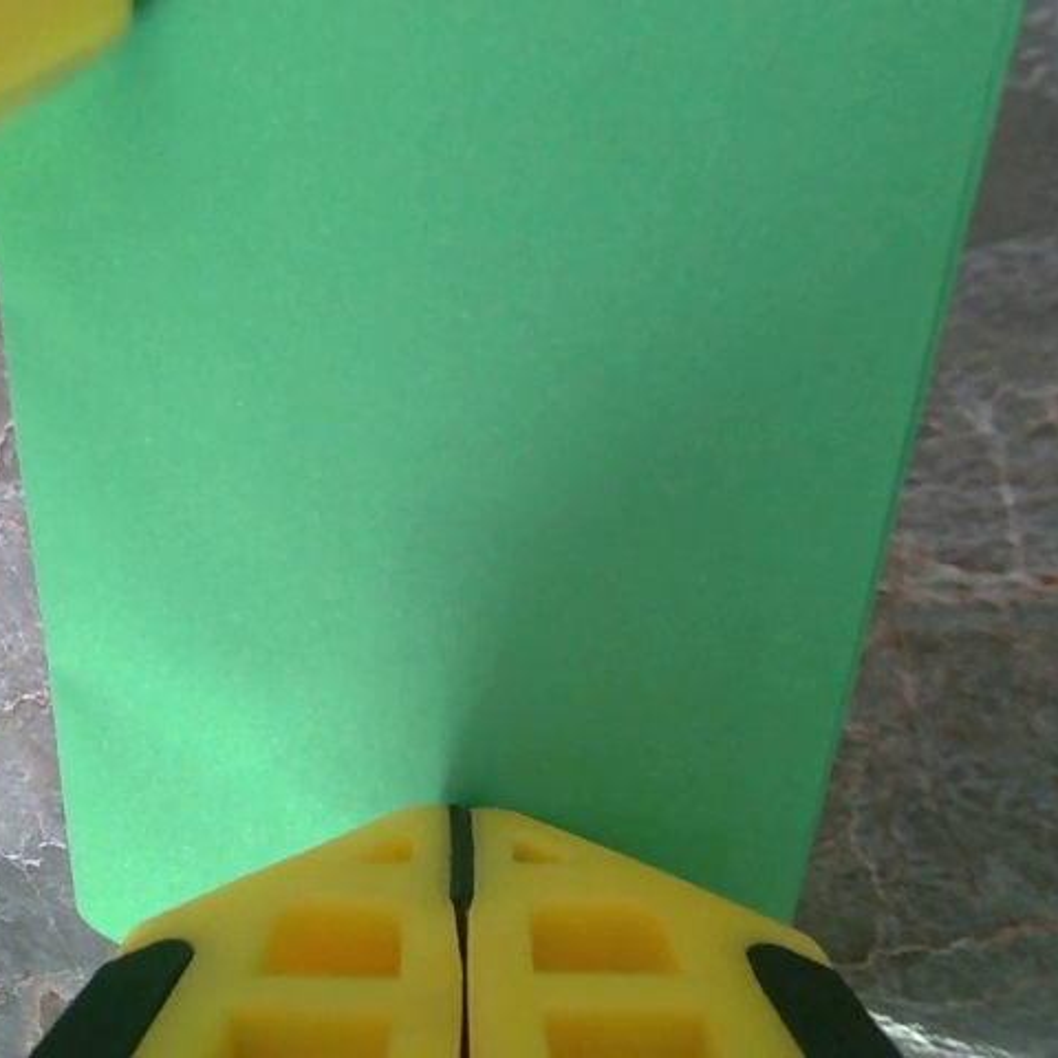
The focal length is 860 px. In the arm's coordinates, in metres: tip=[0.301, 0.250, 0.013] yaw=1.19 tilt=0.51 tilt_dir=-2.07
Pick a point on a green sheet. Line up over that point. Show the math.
Green sheet: at (470, 347)
Where the gripper would land: (475, 845)
Offset right in the image: about 0.001 m
Offset up in the image: about 0.054 m
Image right, in the arm's axes = (cos(yaw), sin(yaw)) = (cos(1.19), sin(1.19)) = (0.372, 0.928)
Image up, in the arm's axes = (-sin(yaw), cos(yaw)) = (-0.928, 0.372)
Move = offset right * image right + offset up * image up = 0.001 * (0.372, 0.928) + 0.054 * (-0.928, 0.372) = (-0.050, 0.021) m
Goal = tip + move = (0.301, 0.250) + (-0.050, 0.021) = (0.251, 0.271) m
Distance to move = sqrt((-0.050)^2 + 0.021^2) = 0.054 m
Lined up to begin with (within 0.02 m)? 0.054 >= 0.02, so no
